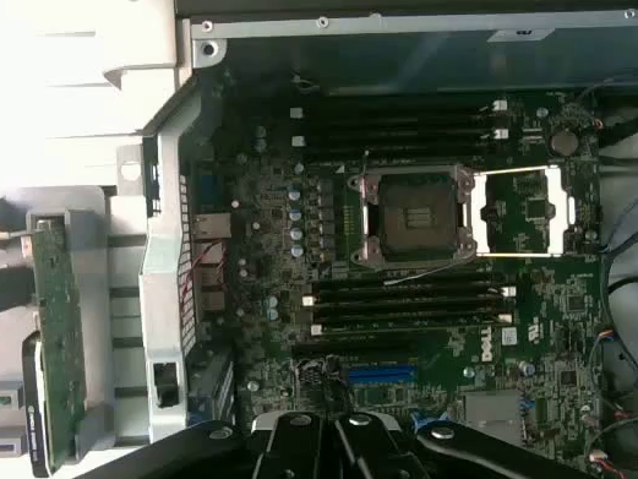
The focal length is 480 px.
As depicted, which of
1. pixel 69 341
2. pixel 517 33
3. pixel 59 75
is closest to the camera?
pixel 517 33

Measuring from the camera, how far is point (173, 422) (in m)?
0.209

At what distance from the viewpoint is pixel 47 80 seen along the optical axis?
0.361 metres

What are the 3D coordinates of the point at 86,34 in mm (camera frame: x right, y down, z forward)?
(-179, -158, 362)

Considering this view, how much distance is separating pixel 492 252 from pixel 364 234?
0.324ft

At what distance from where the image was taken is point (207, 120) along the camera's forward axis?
270 millimetres

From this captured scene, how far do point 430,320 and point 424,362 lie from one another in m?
0.033

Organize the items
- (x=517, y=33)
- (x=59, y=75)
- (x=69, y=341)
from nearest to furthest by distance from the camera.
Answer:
(x=517, y=33) → (x=69, y=341) → (x=59, y=75)

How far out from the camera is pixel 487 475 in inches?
3.60

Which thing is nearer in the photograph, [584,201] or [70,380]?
[70,380]

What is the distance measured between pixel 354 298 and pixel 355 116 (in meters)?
0.134

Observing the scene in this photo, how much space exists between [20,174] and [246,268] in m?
0.193

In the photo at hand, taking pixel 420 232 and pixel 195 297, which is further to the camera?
pixel 420 232

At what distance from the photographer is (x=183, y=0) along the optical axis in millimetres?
202

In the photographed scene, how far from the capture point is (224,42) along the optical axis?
207mm

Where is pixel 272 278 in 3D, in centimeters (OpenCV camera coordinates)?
(-3.5, 2.9, 36.0)

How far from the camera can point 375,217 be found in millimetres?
361

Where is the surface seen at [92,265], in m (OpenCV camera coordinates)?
(-0.176, 0.020, 0.367)

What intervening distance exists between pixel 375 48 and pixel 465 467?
221 millimetres

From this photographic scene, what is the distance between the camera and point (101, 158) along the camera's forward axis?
0.367 m

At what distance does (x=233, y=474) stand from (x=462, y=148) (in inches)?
12.46

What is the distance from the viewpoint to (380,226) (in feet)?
1.188

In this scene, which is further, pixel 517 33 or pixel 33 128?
pixel 33 128
